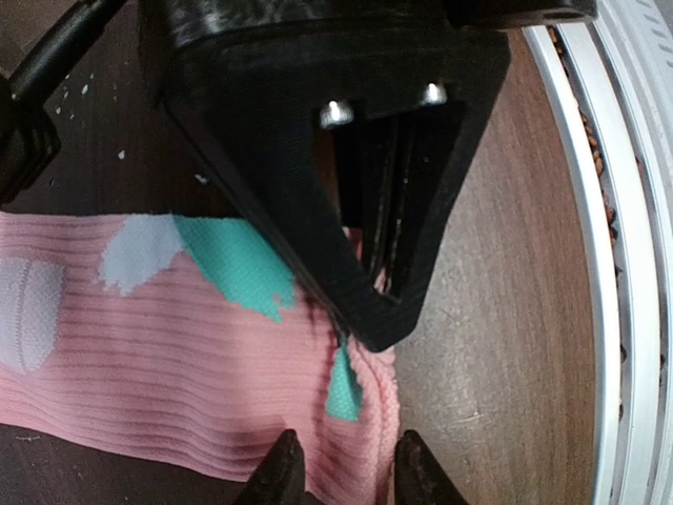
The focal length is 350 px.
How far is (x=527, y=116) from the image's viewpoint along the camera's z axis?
11.7cm

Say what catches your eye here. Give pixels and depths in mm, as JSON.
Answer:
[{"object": "sock", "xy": [158, 348], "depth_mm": 100}]

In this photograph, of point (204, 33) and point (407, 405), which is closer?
point (204, 33)

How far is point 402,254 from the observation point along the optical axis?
83 millimetres

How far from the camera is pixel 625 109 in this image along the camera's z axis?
0.120m

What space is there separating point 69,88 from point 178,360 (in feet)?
0.400

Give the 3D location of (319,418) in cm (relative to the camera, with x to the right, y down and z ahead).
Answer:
(-0.8, 4.8, 10.2)

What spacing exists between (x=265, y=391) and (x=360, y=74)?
0.090 metres

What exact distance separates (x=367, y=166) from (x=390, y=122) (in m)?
0.011

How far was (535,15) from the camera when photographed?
0.134ft

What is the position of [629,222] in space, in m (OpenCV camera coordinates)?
(0.121, -0.017, 0.118)

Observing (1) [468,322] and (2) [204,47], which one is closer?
(2) [204,47]

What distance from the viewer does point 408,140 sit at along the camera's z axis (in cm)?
7.2

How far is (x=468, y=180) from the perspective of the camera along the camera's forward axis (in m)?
0.114

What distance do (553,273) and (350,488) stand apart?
10.2 cm

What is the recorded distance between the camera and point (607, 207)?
11.9 cm

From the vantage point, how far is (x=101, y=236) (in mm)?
101

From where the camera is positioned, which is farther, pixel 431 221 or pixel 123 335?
pixel 123 335
